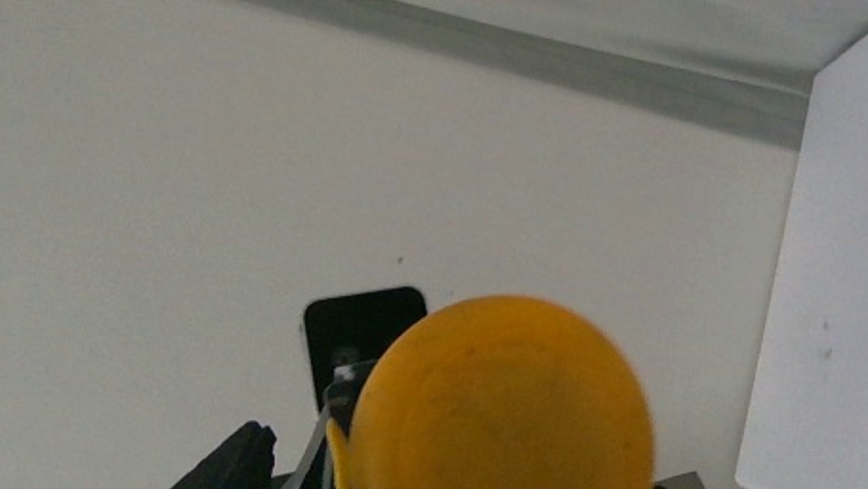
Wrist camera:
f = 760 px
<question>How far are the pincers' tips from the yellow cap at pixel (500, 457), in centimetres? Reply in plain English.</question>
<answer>From the fingertips, the distance to the yellow cap at pixel (500, 457) comes to 1.5cm.</answer>
